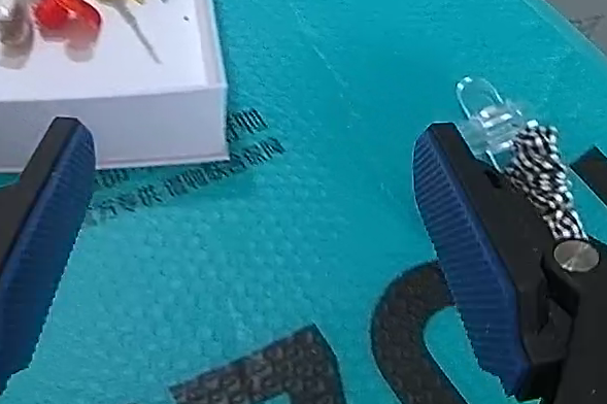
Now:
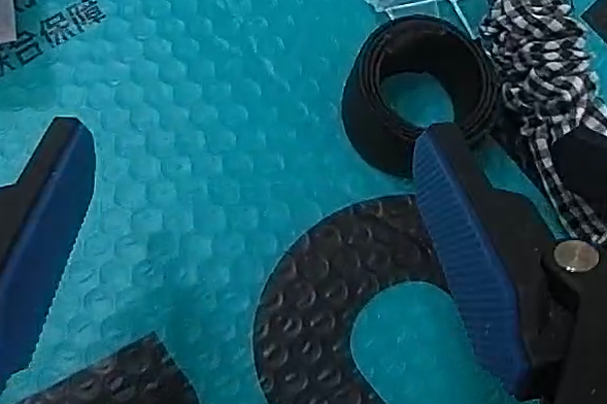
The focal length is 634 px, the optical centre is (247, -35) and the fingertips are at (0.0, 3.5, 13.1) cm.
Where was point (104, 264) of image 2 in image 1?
[283, 292]
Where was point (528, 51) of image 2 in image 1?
[530, 179]
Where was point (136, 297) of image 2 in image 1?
[300, 313]
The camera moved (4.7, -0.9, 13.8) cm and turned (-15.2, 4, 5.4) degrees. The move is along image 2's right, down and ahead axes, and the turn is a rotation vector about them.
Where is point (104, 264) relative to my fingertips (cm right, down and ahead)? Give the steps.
Same point in image 1: (283, 292)
Lens distortion: too large to triangulate
Estimated depth ≈ 15.2 cm
Right of the camera ≈ -3.8 cm
Down from the camera ≈ 7.9 cm
From the fingertips = (right, down, depth) − fingertips = (-3.8, 7.9, 15.2) − (0.0, 3.5, 13.1) = (-3.8, 4.4, 2.1) cm
Between the fingers? no
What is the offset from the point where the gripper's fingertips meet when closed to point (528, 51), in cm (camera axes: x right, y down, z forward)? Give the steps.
Same point in image 1: (530, 179)
Lens distortion: too large to triangulate
Estimated depth ≈ 16.8 cm
Right of the camera ≈ 8.1 cm
Down from the camera ≈ 2.5 cm
From the fingertips = (right, down, depth) − fingertips = (8.1, 2.5, 16.8) − (0.0, 3.5, 13.1) = (8.1, -1.0, 3.7) cm
Between the fingers? no
